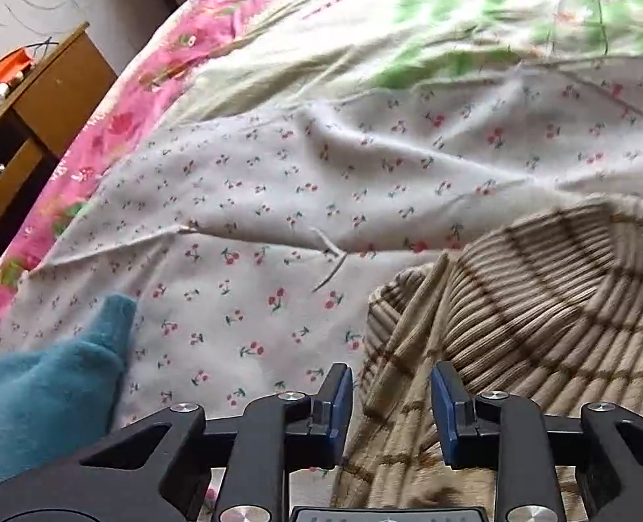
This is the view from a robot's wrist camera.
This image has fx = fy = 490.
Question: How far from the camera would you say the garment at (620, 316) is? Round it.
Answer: ~8 inches

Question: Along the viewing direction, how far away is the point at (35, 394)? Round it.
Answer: ~13 inches

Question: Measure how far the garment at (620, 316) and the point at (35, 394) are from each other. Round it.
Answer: ~15 inches

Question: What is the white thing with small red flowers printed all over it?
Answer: It is a piece of floral fabric, spread out like a sheet.

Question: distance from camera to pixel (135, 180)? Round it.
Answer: ~21 inches

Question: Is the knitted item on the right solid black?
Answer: No, it is beige or tan with darker brown stripes.

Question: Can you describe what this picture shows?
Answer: Black gripper jaws are in front of a bed-like surface covered in floral fabrics, with a soft blue-green cloth item on the left and a ribbed knit on the right.

